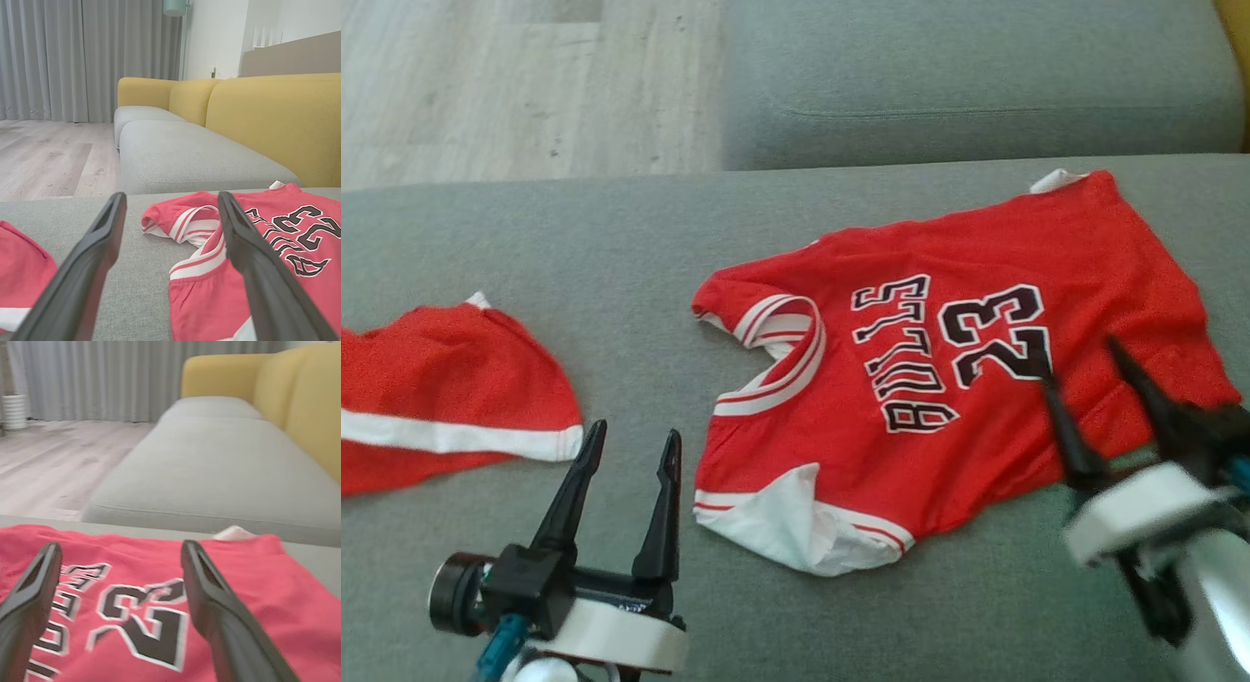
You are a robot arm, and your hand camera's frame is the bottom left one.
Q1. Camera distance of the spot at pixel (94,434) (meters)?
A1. approx. 2.840 m

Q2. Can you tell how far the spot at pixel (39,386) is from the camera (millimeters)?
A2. approx. 3539 mm

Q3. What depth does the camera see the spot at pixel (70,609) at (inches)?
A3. approx. 9.1 in

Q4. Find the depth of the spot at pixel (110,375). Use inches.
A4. approx. 135.5 in

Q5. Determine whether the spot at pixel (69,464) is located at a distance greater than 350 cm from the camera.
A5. no

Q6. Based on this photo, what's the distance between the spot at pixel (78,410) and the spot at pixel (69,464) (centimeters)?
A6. approx. 199.0 cm

